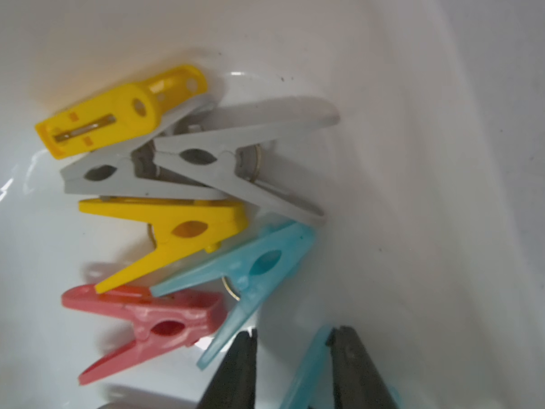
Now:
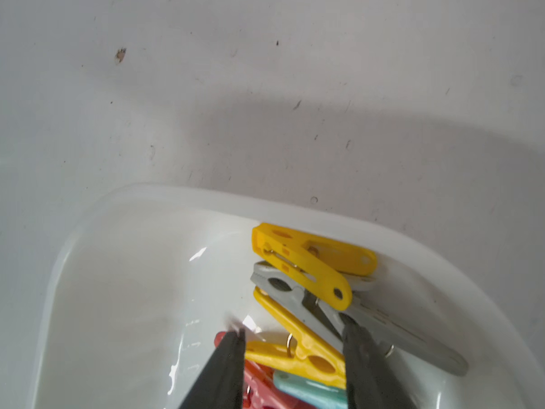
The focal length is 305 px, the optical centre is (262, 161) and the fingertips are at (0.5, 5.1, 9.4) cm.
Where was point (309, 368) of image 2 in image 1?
[179, 243]
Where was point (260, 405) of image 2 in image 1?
[148, 333]
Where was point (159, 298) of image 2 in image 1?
out of view
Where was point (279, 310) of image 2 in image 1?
[118, 203]
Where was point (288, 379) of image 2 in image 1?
[164, 277]
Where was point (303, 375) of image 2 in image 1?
[175, 257]
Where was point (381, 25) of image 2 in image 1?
out of view
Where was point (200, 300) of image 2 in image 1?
[39, 271]
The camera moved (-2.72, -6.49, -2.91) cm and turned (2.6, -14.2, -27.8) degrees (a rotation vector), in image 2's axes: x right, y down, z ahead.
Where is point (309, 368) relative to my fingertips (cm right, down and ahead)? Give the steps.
Same point in image 1: (179, 243)
Lens distortion: small
Corrected for the turn = (179, 243) rotated by (-2.6, 14.2, 27.8) degrees = (223, 224)
Disparity in y = 224 - 368 = -144 px
Pixels from centre = 224 - 161 = 63 px
Depth = (focal length * move down - pixels from centre * move ahead) / disparity = (305 * (-6.49) - 63 * (-2.91)) / (-144) = (-1979.45 - (-183.33)) / (-144) = -1796.12 / (-144) = 12.5 cm
Right of the camera ≈ 1.9 cm
Down from the camera ≈ 7.9 cm
From the fingertips = (right, down, depth) - fingertips = (1.9, 7.9, 12.5) - (0.5, 5.1, 9.4) = (1.4, 2.8, 3.1) cm
Would the fingertips close on that exact spot? no
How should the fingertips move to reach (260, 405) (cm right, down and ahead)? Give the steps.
Same point in image 1: (148, 333)
Lens distortion: small
Corrected for the turn = (148, 333) rotated by (-2.6, 14.2, 27.8) degrees = (160, 284)
Disparity in y = 284 - 405 = -121 px
Pixels from centre = 284 - 161 = 123 px
Depth = (focal length * move down - pixels from centre * move ahead) / disparity = (305 * (-6.49) - 123 * (-2.91)) / (-121) = (-1979.45 - (-357.93)) / (-121) = -1621.52 / (-121) = 13.4 cm
Right of the camera ≈ -0.1 cm
Down from the camera ≈ 10.0 cm
From the fingertips = (right, down, depth) - fingertips = (-0.1, 10.0, 13.4) - (0.5, 5.1, 9.4) = (-0.6, 4.9, 4.0) cm
Would the fingertips close on that exact spot? no
